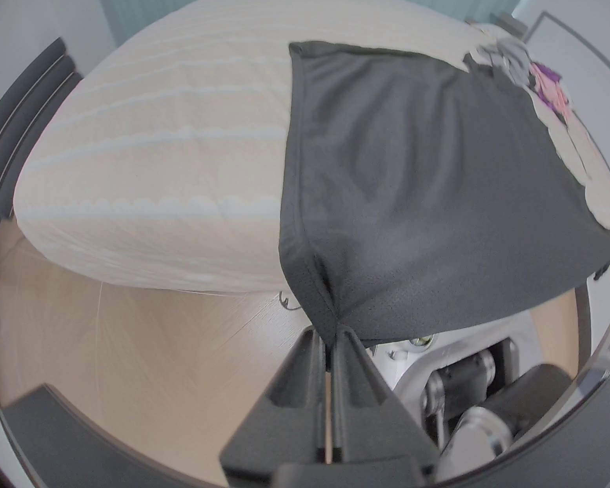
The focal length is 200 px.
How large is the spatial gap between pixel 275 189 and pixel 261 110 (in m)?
0.099

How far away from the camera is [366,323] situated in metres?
0.129

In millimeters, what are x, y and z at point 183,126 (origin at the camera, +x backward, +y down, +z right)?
(-171, -114, -127)

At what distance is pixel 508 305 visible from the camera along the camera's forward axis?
144mm

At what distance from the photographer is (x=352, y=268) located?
0.456ft

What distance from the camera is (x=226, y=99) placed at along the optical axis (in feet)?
0.610

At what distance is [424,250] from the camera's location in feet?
0.489

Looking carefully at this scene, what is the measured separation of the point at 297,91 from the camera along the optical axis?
7.54 inches

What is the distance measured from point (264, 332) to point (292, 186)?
0.467 metres

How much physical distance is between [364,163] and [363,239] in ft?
0.229

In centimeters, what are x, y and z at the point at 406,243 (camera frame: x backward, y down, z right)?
(-14.8, 0.0, 8.0)

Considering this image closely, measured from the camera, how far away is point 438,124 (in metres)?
0.186

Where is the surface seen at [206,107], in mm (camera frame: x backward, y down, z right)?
(-181, -143, -110)

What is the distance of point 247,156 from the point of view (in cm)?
16.5

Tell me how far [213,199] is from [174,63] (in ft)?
0.894

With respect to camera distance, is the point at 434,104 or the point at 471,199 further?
the point at 434,104

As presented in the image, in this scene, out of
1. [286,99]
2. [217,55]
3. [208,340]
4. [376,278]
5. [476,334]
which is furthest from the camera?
[208,340]

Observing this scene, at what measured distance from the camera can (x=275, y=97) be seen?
0.189m

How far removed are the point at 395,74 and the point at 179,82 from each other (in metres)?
0.293

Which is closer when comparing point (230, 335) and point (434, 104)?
point (434, 104)

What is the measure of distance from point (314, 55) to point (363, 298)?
0.307m

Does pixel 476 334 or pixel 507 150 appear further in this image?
pixel 476 334

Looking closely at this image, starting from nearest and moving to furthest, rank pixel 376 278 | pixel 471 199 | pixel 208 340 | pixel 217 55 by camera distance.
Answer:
1. pixel 376 278
2. pixel 471 199
3. pixel 217 55
4. pixel 208 340
